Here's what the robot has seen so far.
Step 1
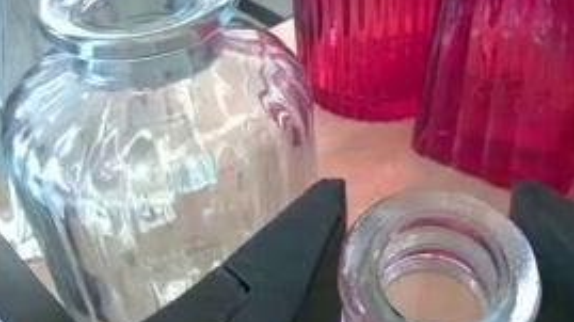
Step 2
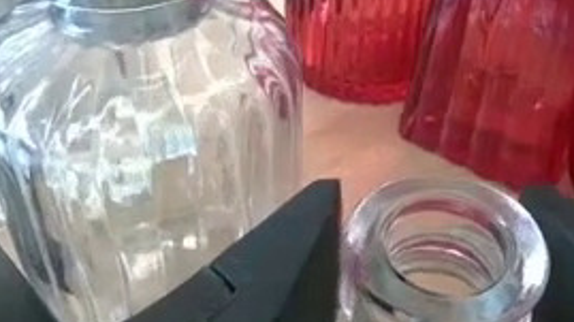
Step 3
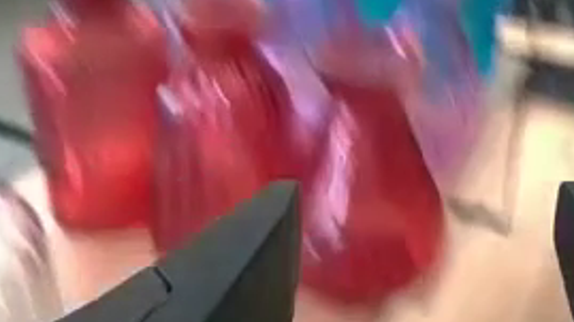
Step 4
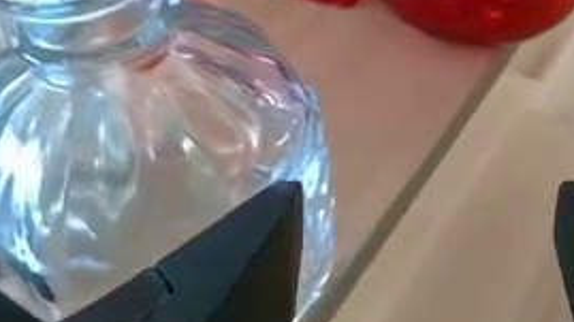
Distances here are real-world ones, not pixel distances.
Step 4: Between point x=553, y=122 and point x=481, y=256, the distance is 9.7 centimeters.
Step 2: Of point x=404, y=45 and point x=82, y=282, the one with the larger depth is point x=404, y=45.
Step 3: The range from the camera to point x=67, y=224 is 31.5 centimeters.
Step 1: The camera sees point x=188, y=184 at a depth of 13.0 centimeters.
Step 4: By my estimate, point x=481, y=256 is 31.7 centimeters from the camera.
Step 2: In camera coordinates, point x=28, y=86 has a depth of 12.0 centimeters.
